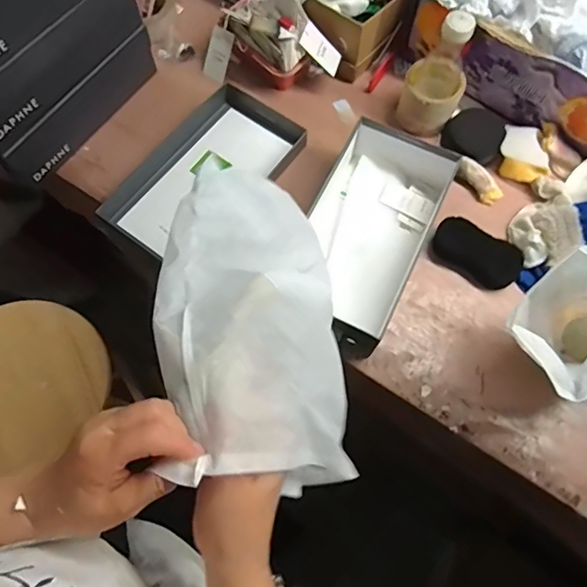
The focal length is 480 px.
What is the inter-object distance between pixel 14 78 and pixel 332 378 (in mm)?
560

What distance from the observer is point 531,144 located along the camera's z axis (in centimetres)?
73.2

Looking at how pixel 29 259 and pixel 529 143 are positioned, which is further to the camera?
pixel 29 259

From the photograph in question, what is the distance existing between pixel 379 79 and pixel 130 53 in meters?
0.405

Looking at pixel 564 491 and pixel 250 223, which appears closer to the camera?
pixel 250 223

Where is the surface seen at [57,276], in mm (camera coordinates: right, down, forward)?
(-573, -42, 1170)

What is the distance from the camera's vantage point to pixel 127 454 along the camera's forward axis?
0.298 m

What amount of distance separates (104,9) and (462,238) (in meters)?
0.594

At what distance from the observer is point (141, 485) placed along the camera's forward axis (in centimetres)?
31.6

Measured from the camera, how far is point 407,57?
2.671ft

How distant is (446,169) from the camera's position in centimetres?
68.4

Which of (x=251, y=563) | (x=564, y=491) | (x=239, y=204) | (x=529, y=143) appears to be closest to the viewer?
(x=251, y=563)

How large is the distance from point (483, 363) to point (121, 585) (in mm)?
511

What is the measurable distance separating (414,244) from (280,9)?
422 mm

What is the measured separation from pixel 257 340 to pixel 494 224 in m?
0.511

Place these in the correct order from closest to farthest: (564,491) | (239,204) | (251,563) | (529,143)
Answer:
(251,563) < (239,204) < (564,491) < (529,143)

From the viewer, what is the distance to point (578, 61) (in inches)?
25.71

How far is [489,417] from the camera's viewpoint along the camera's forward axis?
0.634 meters

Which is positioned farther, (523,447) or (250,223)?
(523,447)

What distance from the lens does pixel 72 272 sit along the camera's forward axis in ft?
3.875

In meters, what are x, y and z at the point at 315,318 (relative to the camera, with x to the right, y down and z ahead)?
(0.020, 0.023, 0.442)

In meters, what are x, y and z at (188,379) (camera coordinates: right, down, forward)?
(-0.077, 0.064, 0.354)

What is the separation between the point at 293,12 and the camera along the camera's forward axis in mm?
740
